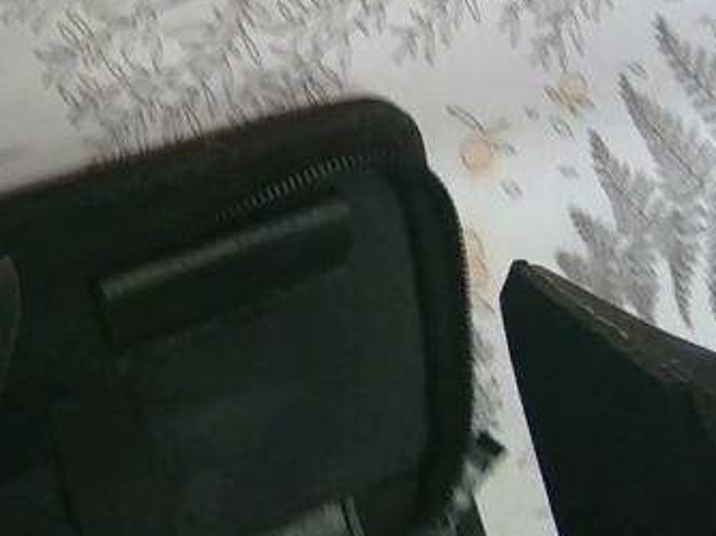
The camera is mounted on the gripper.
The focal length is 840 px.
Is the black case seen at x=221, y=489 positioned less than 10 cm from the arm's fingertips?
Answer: yep
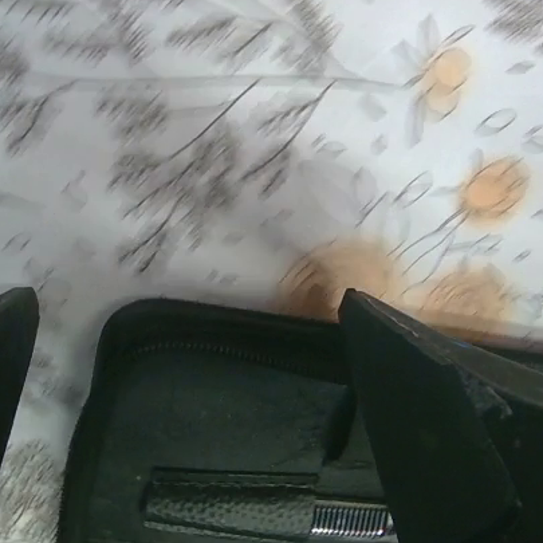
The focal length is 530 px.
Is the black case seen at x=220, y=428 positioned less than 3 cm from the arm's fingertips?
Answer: nope
